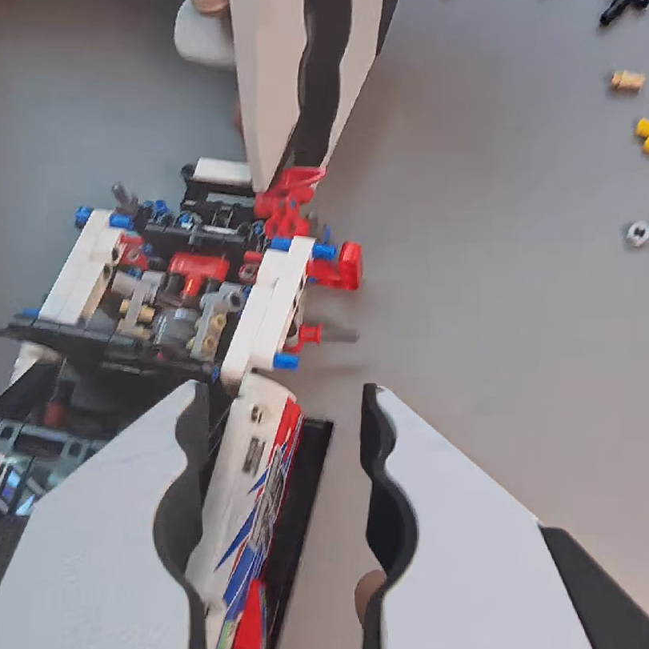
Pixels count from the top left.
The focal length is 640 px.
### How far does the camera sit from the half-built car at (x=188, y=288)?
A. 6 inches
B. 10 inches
B

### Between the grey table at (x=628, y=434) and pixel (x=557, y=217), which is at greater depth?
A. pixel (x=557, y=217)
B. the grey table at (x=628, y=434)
A

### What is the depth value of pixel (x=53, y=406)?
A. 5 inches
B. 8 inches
B

